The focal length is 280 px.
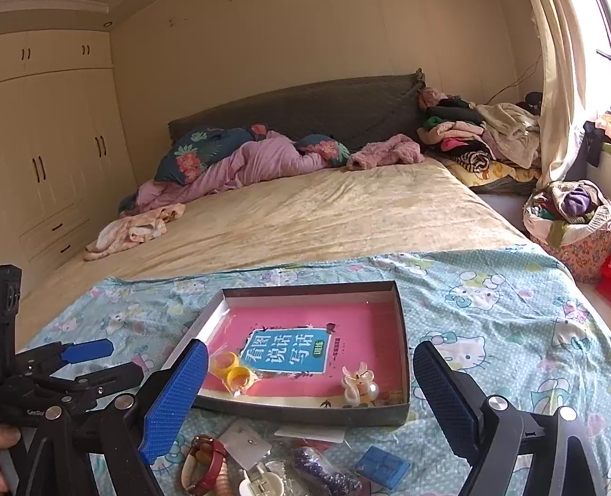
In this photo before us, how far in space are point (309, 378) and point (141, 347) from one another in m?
0.315

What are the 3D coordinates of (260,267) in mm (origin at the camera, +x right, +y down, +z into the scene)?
(-99, 41, 609)

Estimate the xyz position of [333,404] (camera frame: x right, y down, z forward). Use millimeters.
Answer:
(30, 171, 274)

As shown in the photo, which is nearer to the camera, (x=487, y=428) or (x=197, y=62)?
(x=487, y=428)

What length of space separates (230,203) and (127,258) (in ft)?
1.824

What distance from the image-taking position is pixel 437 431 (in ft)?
0.699

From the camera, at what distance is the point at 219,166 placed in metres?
1.557

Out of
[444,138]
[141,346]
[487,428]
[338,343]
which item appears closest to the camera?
[487,428]

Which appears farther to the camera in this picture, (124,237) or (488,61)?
(488,61)

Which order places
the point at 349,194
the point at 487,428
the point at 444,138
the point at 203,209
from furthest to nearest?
the point at 444,138 > the point at 203,209 > the point at 349,194 > the point at 487,428

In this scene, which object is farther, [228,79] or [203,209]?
[228,79]

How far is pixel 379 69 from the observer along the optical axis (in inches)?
74.26

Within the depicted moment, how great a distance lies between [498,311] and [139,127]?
10.391 ft

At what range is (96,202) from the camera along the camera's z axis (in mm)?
2115

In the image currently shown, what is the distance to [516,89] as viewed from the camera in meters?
1.499

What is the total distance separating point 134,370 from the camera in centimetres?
16.0

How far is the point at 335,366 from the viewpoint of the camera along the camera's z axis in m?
0.327

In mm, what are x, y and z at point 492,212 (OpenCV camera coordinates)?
(549, -114, 692)

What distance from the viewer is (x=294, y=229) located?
2.620ft

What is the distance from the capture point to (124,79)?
215.0 centimetres

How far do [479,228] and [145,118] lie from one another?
9.751 feet

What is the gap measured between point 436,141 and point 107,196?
2857 mm

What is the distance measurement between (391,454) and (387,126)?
205.5 centimetres
